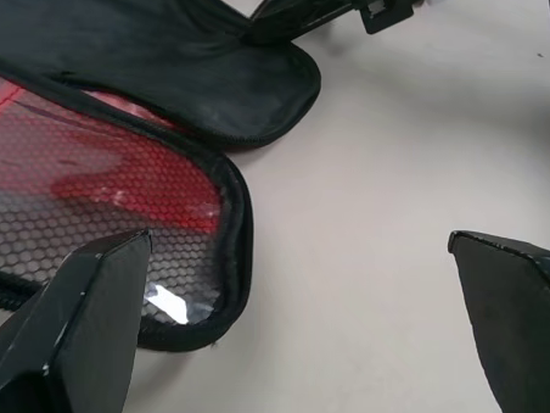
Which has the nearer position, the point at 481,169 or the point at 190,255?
the point at 190,255

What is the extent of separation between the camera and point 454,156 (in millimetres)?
277

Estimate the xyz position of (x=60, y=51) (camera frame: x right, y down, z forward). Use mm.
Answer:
(-116, -83, 253)

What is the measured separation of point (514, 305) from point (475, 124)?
0.800 feet

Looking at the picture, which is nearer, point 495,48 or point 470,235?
point 470,235

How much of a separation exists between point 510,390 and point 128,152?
6.59 inches

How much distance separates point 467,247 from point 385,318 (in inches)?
4.33

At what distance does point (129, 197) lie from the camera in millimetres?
186

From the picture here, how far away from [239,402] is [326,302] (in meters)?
0.055

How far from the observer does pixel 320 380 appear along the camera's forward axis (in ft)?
0.594

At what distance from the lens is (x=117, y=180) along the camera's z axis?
0.621 ft

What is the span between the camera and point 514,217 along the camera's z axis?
255 mm

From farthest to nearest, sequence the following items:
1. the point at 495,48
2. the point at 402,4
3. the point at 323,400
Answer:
the point at 495,48 > the point at 402,4 > the point at 323,400

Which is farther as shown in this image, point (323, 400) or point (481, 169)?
point (481, 169)

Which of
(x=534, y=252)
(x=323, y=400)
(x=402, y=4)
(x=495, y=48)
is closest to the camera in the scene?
(x=534, y=252)

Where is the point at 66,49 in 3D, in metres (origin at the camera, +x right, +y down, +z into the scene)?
(-0.114, -0.086, 0.256)

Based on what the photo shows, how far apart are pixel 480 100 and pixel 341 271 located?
0.177 m

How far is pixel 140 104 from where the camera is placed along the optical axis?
8.76 inches

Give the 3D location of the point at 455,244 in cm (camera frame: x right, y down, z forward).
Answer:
(4.0, 0.8, 10.7)

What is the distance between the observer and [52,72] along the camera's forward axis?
23.0 centimetres

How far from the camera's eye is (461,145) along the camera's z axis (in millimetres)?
284

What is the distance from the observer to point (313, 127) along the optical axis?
10.72 inches

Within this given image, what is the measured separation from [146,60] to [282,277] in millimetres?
148
